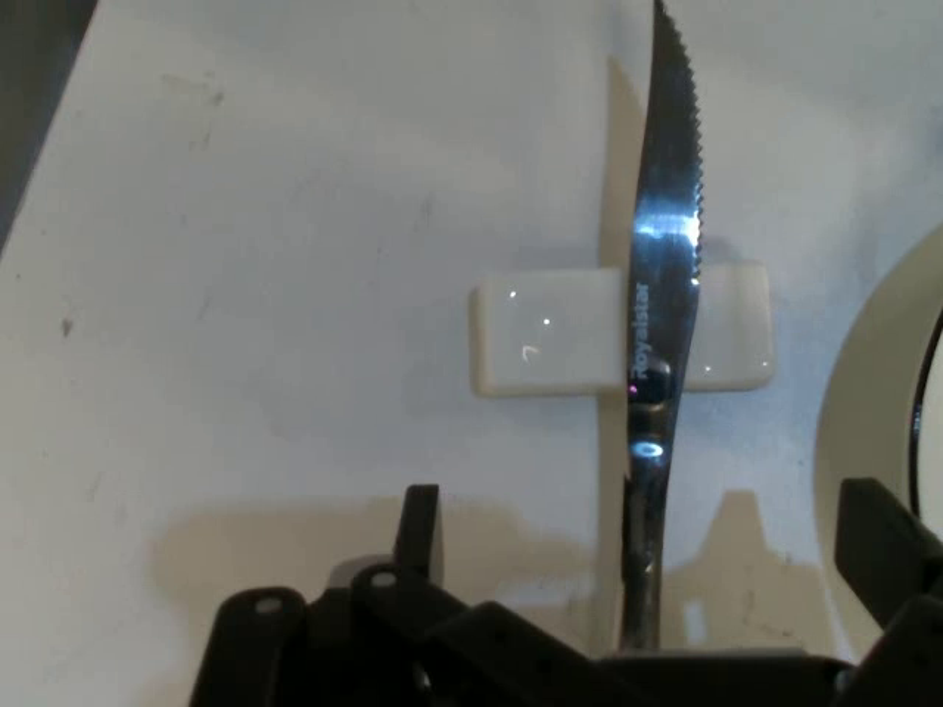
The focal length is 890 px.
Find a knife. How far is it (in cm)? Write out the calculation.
Pixel: (662, 251)
Edge pixels: (628, 324), (694, 326)
Size in the image = √((694 − 628)² + (326 − 324)²) = 66 px
Actual size ≈ 1.6 cm
Distance from the camera = focal length × actual size ÷ size in the image = 890 × 1.6 ÷ 66 = 21.6 cm
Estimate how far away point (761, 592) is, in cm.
22.9
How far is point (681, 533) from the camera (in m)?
0.232
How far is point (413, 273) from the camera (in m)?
0.247
